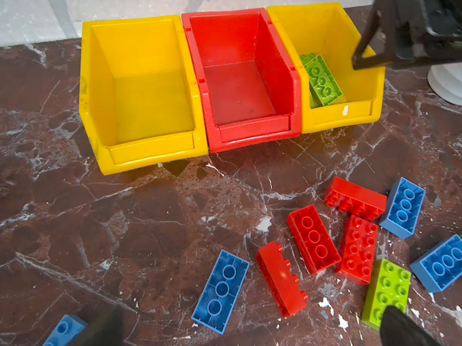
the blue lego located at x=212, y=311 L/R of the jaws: left
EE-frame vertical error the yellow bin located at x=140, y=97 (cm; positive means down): -1
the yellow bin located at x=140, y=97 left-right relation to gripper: left
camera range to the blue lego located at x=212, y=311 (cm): 24
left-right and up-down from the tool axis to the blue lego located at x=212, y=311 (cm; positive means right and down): [-4, 13]
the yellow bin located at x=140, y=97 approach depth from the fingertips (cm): 32
